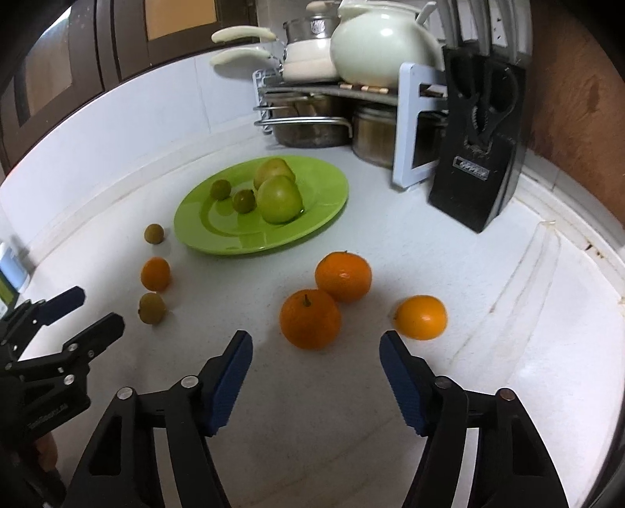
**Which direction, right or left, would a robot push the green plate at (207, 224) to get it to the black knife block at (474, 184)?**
Right

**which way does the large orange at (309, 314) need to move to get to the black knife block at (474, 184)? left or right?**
Right

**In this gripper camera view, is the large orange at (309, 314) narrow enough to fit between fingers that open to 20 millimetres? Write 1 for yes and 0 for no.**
0

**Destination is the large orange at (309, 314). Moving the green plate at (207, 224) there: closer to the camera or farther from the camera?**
Closer

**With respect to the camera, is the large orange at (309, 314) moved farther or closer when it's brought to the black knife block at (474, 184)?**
Farther

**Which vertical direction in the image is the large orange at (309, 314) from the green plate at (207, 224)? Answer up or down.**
Down

